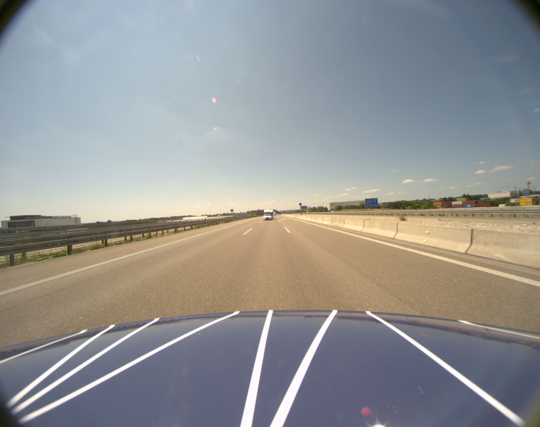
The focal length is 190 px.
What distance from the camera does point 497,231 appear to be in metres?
6.33

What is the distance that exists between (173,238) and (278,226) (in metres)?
11.3

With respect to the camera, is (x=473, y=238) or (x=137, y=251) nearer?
(x=473, y=238)

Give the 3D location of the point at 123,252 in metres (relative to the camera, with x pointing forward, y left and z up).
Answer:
(9.44, 7.36, -1.83)

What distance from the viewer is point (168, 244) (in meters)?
11.6

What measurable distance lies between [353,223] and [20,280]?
16322mm

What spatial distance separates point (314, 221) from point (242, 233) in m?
14.8

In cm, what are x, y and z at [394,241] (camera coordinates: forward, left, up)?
(933, -607, -130)

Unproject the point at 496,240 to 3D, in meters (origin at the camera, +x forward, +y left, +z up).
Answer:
(5.21, -6.21, -0.68)

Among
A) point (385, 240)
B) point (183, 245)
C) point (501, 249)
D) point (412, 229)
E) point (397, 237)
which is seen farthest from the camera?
point (183, 245)

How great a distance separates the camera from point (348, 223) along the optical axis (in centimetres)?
1556

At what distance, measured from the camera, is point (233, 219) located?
4480cm

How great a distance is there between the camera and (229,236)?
14.4m

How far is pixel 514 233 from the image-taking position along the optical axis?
5855mm

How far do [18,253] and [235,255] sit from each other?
805 cm

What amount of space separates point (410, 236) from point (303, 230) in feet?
28.4

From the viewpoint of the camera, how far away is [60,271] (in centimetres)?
643

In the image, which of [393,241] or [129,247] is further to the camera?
[129,247]

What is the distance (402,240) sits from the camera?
8.88 metres

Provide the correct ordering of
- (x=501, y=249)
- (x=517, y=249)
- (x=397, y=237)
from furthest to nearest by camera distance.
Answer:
(x=397, y=237) → (x=501, y=249) → (x=517, y=249)

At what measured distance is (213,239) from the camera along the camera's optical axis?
42.0 ft

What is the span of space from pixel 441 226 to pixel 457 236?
2.43 meters

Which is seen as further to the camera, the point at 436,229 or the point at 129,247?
the point at 129,247
